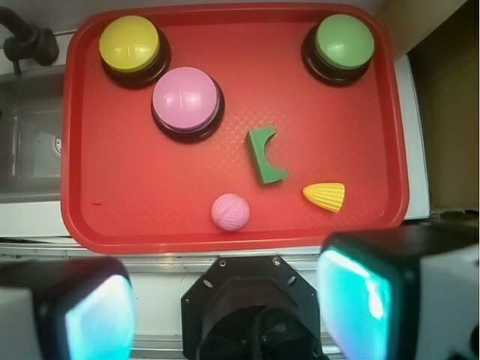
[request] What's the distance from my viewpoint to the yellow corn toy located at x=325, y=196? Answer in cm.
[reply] 27.0 cm
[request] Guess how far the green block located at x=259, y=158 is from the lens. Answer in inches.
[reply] 10.6 in
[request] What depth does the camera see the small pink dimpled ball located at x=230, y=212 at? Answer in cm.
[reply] 25.7 cm
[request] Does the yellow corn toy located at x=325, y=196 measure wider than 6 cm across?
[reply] no
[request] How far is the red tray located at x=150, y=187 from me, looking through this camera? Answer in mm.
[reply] 290 mm
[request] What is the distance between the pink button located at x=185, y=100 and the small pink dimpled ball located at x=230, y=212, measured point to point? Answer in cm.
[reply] 12.9 cm
